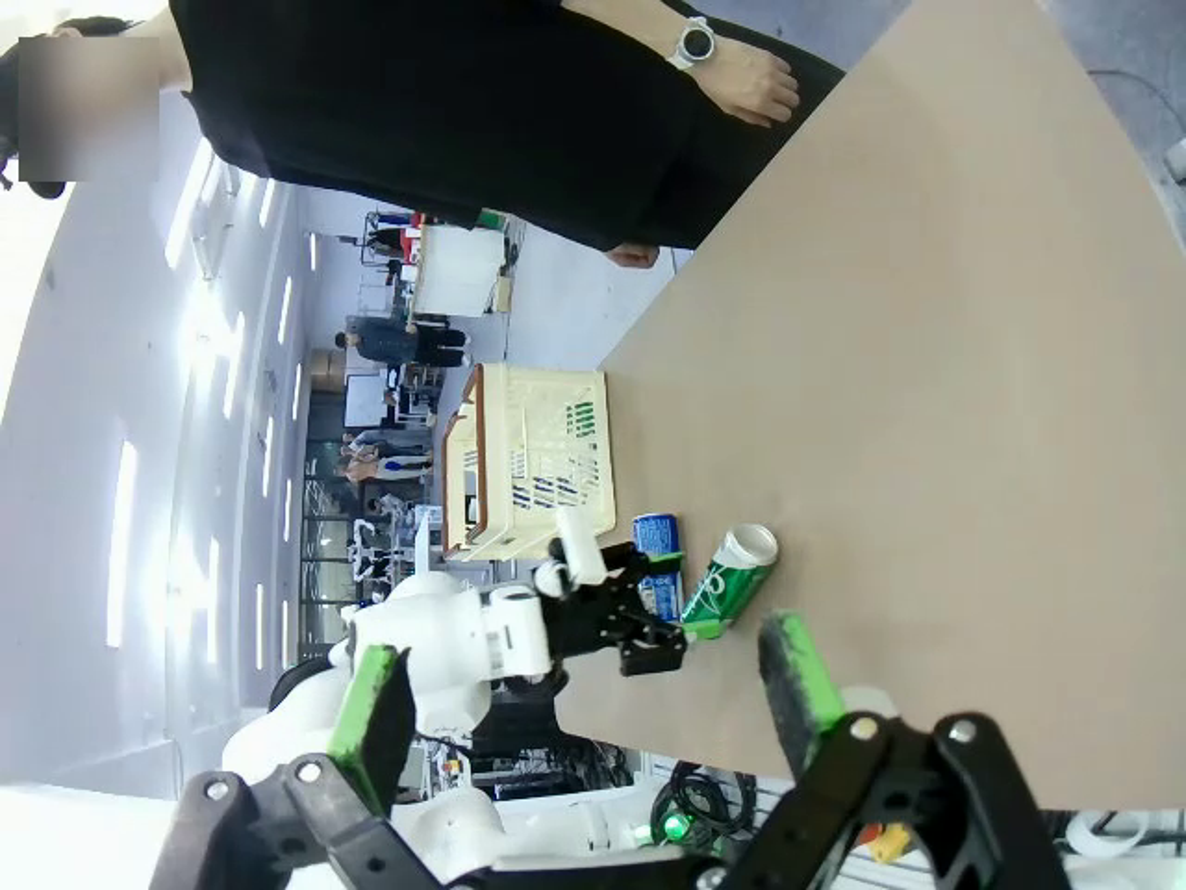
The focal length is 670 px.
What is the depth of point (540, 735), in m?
3.281
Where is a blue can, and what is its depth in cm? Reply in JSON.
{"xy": [656, 529], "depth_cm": 77.4}
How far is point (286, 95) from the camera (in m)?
0.575
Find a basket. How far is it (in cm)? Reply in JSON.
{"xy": [525, 449], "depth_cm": 95.6}
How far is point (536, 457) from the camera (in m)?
0.961
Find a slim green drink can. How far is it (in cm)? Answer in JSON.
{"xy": [747, 555], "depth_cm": 58.7}
